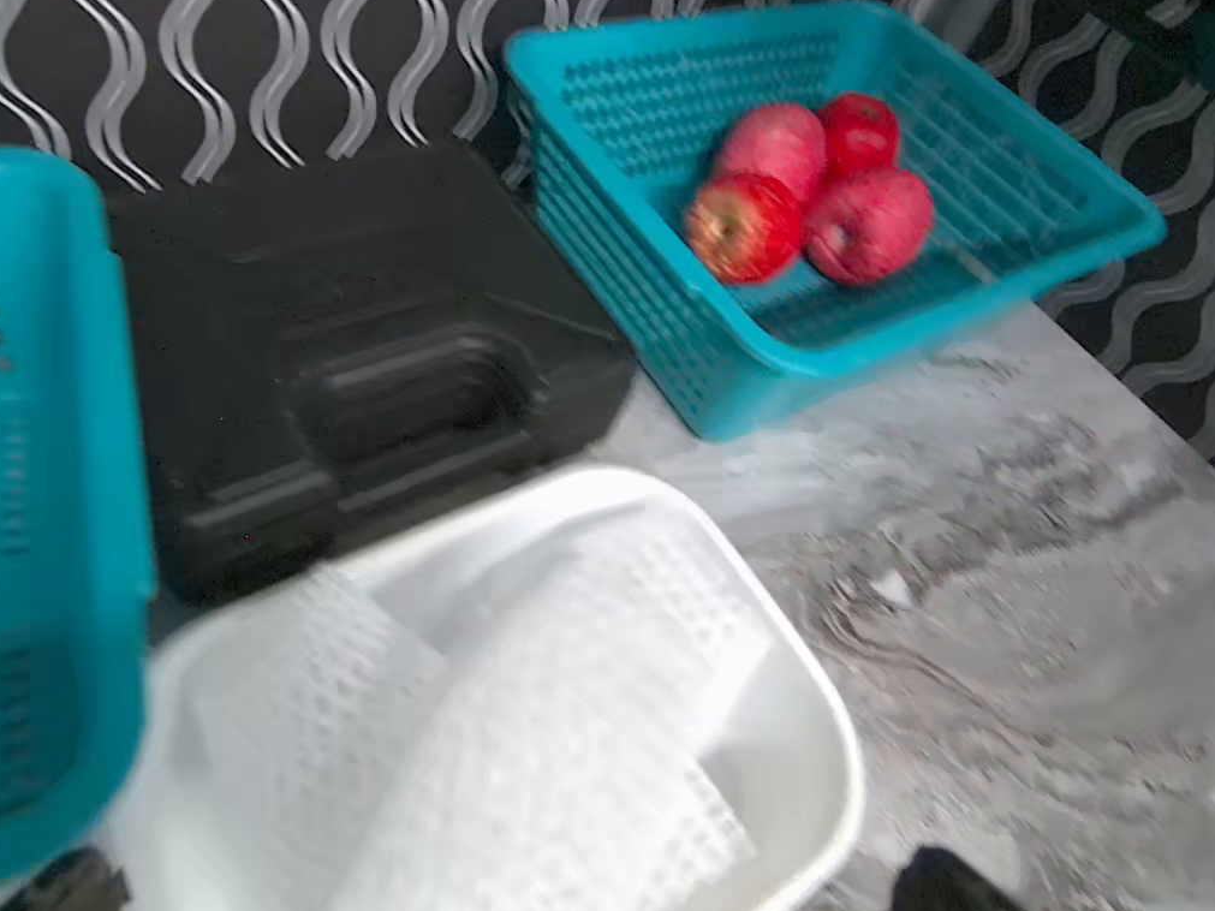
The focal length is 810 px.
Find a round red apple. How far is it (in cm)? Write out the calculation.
Position in the image: (862, 226)
Edges: (845, 180), (892, 273)
Size in the image = √((892 - 845)² + (273 - 180)²) = 104 px
True size ≈ 6.5 cm
Distance = focal length × true size / size in the image = 810 × 6.5 / 104 = 50.6 cm
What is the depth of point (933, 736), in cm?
37.5
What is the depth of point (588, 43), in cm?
48.5
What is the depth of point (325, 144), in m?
0.47
